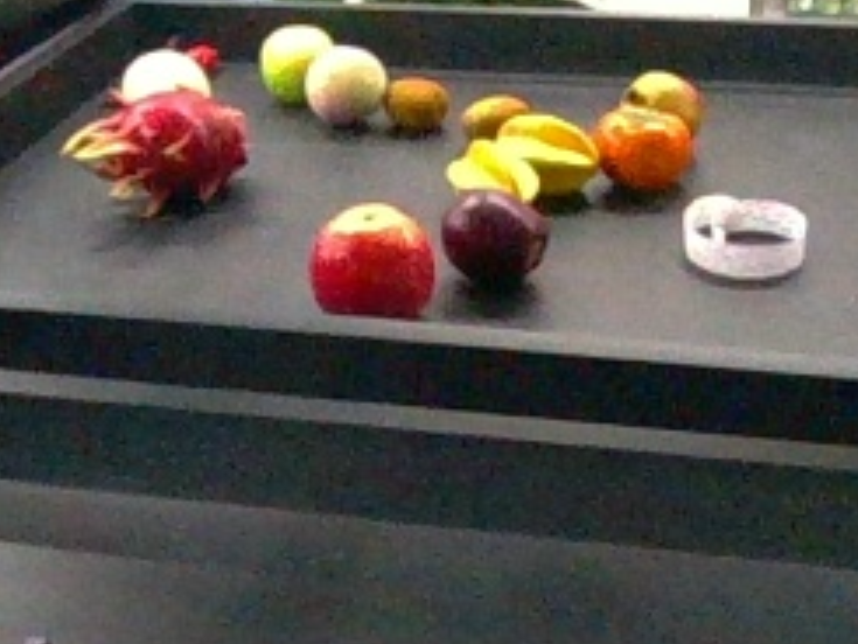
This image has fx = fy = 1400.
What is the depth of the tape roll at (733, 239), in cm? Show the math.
Real span: about 10.1 cm
Edge pixels: (684, 238), (803, 238)
Span in the image = 803 - 684 = 119 px
Distance = focal length * real span / span in the image = 1400 * 10.1 / 119 = 118.8 cm
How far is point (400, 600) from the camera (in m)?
0.800
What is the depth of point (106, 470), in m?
0.890
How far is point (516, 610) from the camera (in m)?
0.790
